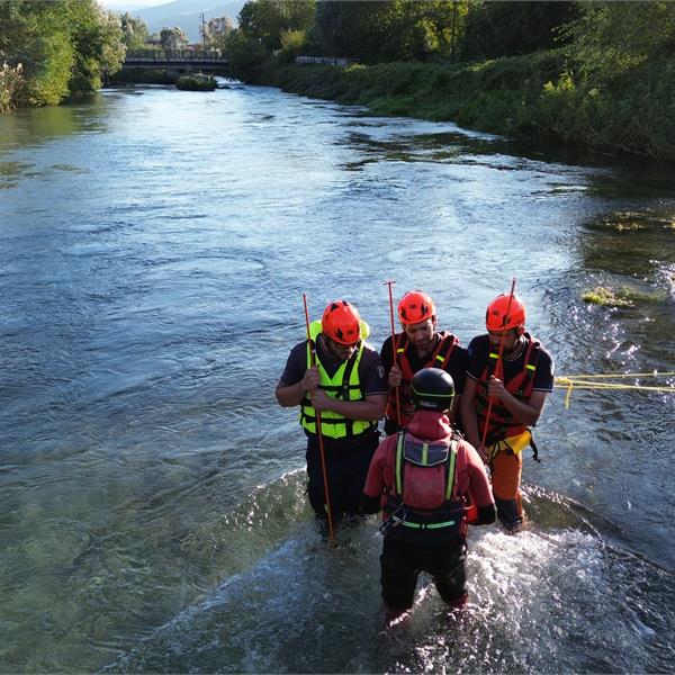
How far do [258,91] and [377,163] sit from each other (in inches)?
2156

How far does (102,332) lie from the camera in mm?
11781

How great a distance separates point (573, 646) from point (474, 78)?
137 feet

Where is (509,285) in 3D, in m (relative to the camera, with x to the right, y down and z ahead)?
(3.44, -1.05, 13.70)

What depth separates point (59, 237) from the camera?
17438mm

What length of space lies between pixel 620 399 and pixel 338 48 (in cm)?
7810

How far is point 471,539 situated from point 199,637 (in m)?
2.43

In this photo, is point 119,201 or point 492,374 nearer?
point 492,374

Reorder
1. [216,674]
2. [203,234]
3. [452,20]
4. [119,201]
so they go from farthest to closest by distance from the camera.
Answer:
[452,20] → [119,201] → [203,234] → [216,674]

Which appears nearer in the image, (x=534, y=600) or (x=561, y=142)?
(x=534, y=600)

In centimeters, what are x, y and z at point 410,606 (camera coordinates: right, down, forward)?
(52, 193, 490)

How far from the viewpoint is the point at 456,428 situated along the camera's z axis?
18.8ft

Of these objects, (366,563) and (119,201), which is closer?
(366,563)

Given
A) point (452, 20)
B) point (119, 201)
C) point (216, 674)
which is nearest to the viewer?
point (216, 674)

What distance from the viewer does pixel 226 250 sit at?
1666 centimetres

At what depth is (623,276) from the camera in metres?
13.7

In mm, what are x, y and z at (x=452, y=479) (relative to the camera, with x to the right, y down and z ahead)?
(710, 876, 4211)

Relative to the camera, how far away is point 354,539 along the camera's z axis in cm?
613

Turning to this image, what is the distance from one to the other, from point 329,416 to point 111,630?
95.2 inches

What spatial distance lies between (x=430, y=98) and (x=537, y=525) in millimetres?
43657

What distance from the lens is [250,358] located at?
10.7 metres

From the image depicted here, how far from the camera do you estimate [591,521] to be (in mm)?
6523

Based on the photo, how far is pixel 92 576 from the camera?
6016 mm
